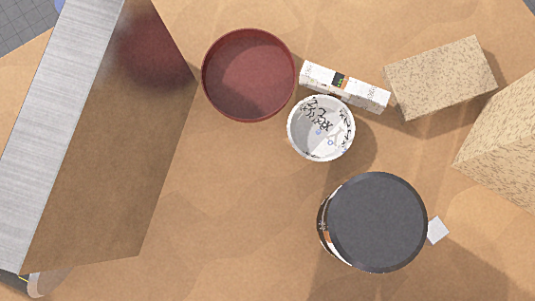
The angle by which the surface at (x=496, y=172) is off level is 90 deg.
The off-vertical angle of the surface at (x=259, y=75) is 90 deg.
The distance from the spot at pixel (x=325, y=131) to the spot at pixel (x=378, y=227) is 0.147 m.
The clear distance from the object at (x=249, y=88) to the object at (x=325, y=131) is 0.008 m.
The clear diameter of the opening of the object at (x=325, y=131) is 0.054 m.
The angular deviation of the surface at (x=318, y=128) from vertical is 90 deg.
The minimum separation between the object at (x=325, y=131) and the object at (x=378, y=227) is 0.025 m.
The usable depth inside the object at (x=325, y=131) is 0.014 m.
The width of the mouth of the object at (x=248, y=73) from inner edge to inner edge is 0.082 m.
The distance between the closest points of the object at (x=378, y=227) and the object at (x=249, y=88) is 0.085 m.
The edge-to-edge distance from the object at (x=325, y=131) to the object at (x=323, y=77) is 0.005 m.
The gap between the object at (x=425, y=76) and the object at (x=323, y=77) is 0.006 m.
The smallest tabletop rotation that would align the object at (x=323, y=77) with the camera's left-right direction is 22 deg.
